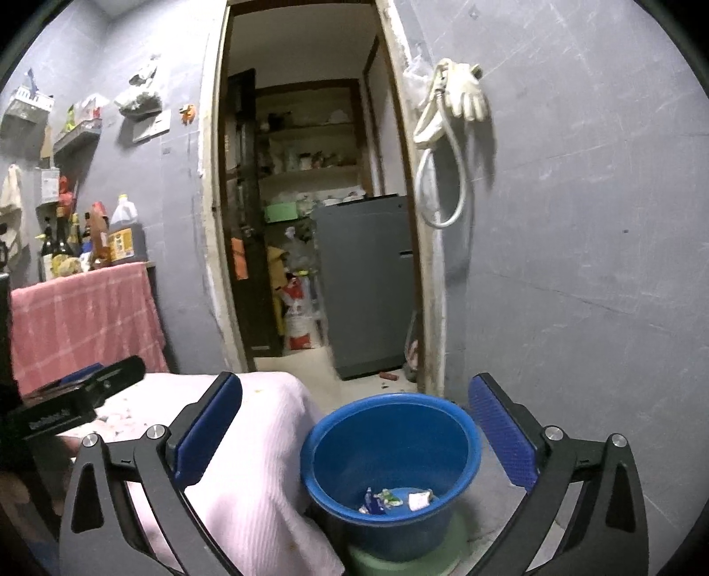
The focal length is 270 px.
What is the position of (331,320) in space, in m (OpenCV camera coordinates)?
(-0.093, 0.116, 1.256)

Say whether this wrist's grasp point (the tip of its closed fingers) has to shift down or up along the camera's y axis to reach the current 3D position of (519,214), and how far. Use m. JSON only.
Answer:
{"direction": "up", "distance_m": 0.238}

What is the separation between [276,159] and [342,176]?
1.783 feet

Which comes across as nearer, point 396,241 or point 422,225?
point 422,225

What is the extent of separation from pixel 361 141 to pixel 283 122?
2.191 ft

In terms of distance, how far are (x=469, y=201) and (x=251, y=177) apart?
132.0 centimetres

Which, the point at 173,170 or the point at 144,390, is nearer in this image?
the point at 144,390

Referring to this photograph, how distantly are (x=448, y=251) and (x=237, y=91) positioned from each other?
68.79 inches

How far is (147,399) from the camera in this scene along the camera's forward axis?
352 millimetres

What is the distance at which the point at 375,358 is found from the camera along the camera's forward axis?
1340 millimetres

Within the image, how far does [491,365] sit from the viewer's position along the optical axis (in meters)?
0.777

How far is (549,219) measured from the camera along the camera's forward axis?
466 millimetres

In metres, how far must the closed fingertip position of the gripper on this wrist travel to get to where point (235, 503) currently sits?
0.195

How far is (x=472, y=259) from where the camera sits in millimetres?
840

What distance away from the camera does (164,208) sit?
72.1 cm

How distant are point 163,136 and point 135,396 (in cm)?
84.4

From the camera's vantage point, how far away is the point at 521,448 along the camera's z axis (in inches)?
2.46

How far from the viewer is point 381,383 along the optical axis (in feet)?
4.228

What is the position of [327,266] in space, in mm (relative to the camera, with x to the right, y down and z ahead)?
(-108, -128, 1201)

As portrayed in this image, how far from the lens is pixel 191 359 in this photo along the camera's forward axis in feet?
2.722

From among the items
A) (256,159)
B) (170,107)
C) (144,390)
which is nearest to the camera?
(144,390)

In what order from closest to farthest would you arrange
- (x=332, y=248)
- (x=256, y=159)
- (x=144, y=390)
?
(x=144, y=390)
(x=332, y=248)
(x=256, y=159)

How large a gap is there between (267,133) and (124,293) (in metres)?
1.813

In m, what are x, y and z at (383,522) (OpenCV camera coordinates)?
(0.036, 0.258, 0.229)

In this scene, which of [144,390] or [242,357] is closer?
[144,390]

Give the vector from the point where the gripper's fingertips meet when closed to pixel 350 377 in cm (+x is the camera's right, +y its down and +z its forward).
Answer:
(-0.6, 38.2, 122.6)

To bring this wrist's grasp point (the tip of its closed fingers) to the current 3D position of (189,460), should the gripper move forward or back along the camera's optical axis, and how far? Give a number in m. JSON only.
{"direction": "back", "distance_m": 0.069}
